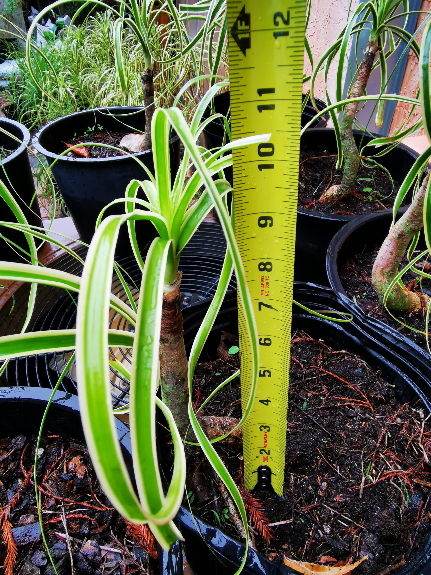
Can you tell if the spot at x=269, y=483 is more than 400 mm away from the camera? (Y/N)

N

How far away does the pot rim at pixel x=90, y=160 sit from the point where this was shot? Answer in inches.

19 in

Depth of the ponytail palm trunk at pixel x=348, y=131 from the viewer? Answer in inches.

19 in

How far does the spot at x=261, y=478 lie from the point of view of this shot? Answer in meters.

0.28 m

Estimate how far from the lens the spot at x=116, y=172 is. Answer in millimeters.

485 mm

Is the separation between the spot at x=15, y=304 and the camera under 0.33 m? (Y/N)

N

